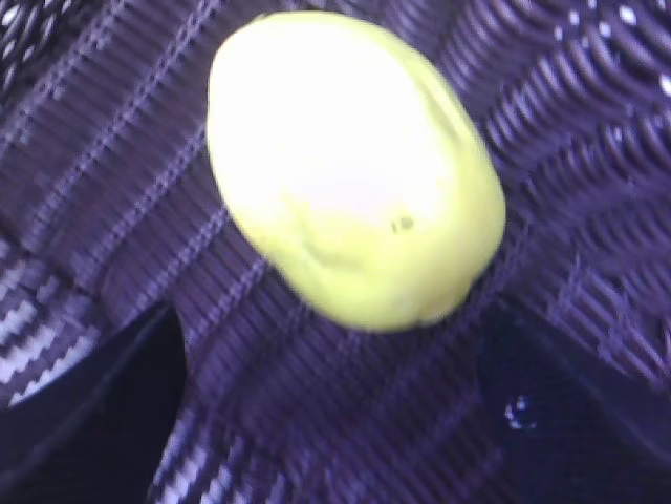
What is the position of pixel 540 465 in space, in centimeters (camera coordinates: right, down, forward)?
(3.6, 4.2, 9.3)

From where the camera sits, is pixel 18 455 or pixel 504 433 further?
pixel 504 433

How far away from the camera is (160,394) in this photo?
0.106m

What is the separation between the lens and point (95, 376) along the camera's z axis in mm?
86

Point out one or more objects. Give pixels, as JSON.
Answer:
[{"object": "lemon", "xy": [352, 168]}, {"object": "woven basket floor", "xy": [93, 179]}]

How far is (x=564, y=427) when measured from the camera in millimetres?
83

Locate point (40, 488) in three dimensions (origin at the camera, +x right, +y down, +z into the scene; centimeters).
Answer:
(-3.7, 3.2, 6.4)

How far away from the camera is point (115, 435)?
0.284 ft

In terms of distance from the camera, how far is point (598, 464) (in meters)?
0.073

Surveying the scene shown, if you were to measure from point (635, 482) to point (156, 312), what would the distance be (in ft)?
0.295

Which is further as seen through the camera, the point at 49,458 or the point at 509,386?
the point at 509,386

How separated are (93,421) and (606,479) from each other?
0.075 m

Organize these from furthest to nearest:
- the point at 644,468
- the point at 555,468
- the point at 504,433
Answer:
the point at 504,433 > the point at 555,468 > the point at 644,468

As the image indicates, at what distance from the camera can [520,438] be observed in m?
0.101

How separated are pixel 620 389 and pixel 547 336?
18 mm

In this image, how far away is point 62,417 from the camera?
0.244 ft

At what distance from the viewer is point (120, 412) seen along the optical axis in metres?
0.088
